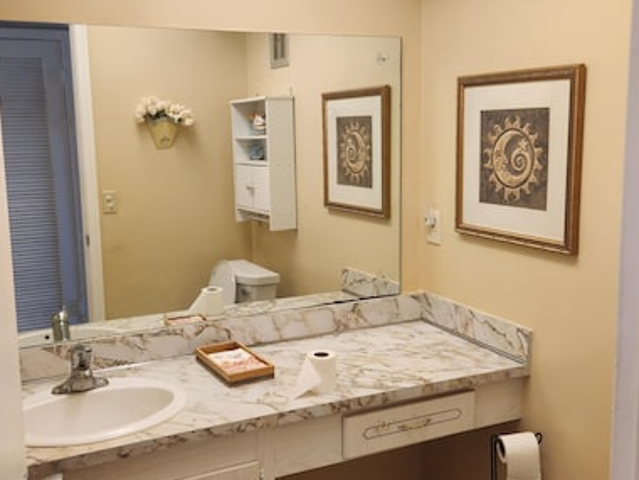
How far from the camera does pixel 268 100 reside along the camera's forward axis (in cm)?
245

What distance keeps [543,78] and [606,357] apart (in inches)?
32.5

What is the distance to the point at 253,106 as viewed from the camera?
8.00ft

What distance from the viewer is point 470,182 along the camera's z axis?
8.11ft

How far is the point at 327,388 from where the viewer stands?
207 centimetres

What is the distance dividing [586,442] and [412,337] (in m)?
0.67

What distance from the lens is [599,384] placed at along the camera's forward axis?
6.90 ft

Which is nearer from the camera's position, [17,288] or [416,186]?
[17,288]

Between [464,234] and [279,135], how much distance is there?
2.40ft

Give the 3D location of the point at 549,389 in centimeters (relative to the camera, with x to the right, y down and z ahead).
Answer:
(72, 47, 229)

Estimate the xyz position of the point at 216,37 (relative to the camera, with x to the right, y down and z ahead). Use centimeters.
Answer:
(-33, -65, 232)

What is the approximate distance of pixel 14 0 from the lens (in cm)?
201

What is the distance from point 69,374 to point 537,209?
4.93ft

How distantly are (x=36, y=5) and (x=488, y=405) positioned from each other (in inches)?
72.1

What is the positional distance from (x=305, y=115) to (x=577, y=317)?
112 cm

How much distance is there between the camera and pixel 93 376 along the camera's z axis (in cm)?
212

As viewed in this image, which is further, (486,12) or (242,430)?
(486,12)

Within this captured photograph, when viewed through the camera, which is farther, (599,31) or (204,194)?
(204,194)

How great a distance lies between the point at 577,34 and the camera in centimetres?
205

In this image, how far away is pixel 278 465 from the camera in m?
2.01

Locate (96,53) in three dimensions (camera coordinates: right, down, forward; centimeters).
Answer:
(-67, -56, 215)
